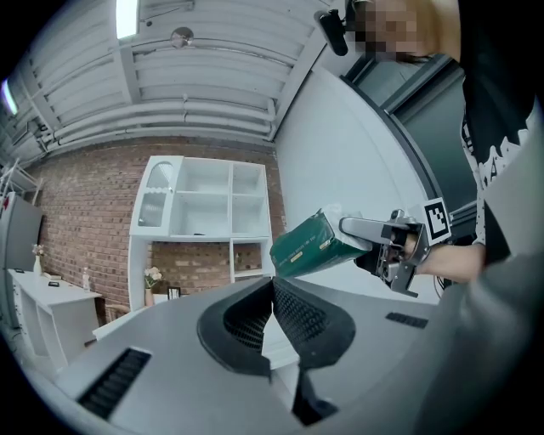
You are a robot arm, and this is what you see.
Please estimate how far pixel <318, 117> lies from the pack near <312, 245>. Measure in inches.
Estimated: 45.7 inches.
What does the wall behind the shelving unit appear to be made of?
Brick
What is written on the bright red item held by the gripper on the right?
The item held by that gripper is green, not red.
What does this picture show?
A fisheye view from a gripper shows a person using another gripper to hold a green object in a room with white shelving and an exposed ceiling.
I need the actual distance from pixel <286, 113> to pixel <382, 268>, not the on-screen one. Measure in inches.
Approximately 72.6 inches.
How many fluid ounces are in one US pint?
16 fluid ounces
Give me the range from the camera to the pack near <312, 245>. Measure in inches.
7.7 inches or so.
